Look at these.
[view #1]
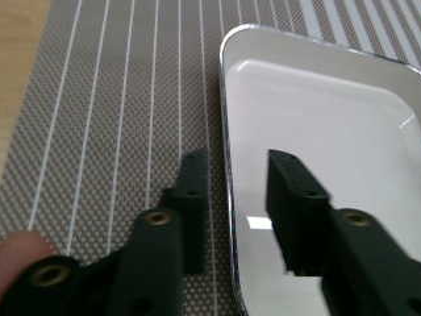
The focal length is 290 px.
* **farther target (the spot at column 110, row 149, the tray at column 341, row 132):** The tray at column 341, row 132
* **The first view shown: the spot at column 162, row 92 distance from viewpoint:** 14 cm
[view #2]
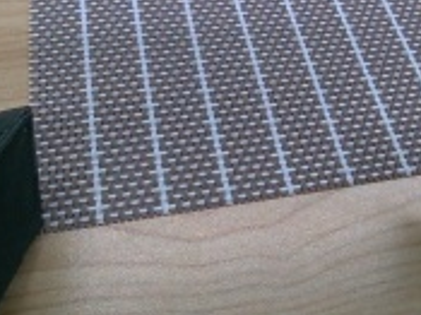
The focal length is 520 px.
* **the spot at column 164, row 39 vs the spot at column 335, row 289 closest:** The spot at column 335, row 289
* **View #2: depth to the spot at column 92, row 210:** 11 cm
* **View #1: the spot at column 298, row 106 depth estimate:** 16 cm
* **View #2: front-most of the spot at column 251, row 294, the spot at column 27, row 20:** The spot at column 251, row 294
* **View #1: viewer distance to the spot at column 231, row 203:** 9 cm
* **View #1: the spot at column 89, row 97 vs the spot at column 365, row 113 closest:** The spot at column 89, row 97
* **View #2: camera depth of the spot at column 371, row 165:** 11 cm
